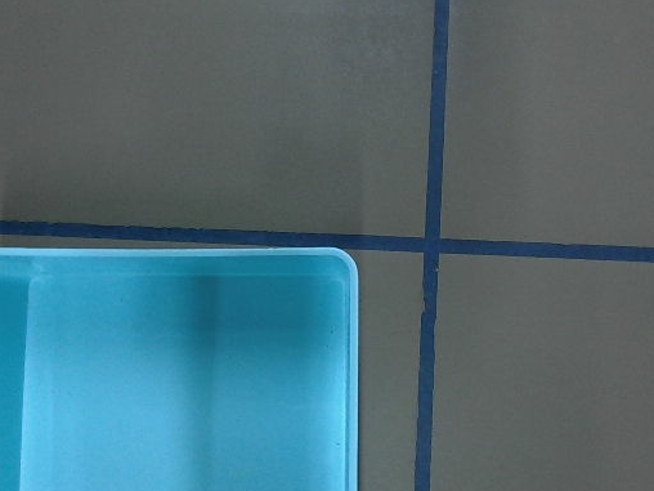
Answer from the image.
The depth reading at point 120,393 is 42 cm.
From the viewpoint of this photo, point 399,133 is 42 cm away.
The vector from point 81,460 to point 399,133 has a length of 32 cm.
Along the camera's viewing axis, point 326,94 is 43 cm out.
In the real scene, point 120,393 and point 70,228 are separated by 12 cm, point to point.
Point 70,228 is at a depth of 43 cm.
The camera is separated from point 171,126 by 43 cm.
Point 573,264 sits 41 cm from the camera.
